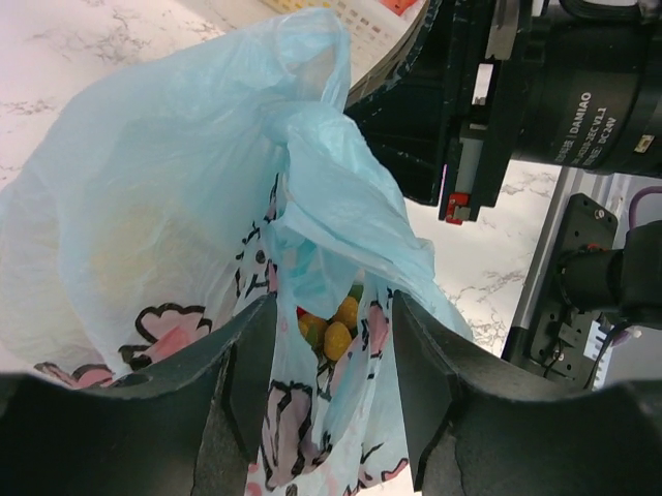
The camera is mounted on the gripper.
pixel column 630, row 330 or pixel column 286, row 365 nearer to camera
pixel column 286, row 365
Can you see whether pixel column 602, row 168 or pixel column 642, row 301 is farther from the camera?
pixel column 642, row 301
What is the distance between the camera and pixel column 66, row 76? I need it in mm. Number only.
309
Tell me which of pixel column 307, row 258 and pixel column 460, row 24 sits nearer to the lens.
pixel column 460, row 24
